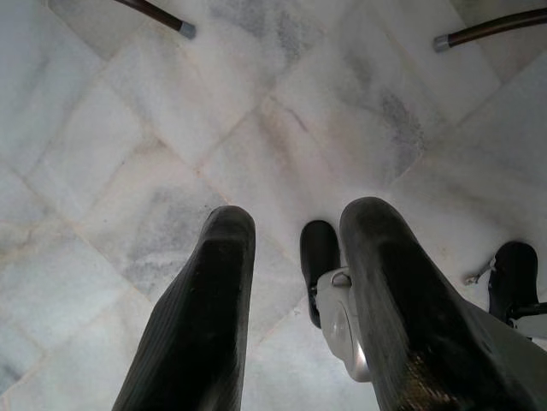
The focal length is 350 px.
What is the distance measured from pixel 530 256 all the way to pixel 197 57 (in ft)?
2.311

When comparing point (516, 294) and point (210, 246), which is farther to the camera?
point (516, 294)

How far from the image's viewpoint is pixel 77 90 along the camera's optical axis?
695 mm

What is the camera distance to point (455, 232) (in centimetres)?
63.5

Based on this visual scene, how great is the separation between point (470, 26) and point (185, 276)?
2.491 ft

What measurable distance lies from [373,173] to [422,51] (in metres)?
0.240

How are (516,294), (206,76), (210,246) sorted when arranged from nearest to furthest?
(210,246) → (516,294) → (206,76)

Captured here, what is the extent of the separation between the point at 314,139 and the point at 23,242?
0.622 m

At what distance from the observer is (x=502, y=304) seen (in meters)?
0.591

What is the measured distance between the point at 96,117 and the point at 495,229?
786mm

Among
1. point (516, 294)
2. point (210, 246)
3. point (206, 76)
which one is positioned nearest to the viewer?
point (210, 246)

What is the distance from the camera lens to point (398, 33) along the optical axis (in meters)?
0.638

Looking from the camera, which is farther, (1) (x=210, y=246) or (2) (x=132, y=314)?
(2) (x=132, y=314)

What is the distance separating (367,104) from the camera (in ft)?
2.116

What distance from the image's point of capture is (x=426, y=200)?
0.639m

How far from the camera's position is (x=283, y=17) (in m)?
0.656

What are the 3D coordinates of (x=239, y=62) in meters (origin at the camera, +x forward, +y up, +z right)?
(0.664, 0.274, -0.063)

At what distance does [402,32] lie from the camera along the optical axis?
0.638m

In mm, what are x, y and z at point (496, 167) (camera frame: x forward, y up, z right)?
(627, 72, 405)

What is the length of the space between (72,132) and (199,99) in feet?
0.876

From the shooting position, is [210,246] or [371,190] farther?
[371,190]

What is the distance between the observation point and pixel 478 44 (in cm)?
62.7

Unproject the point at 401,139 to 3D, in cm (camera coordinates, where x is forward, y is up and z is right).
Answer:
(64.1, 12.5, 23.7)
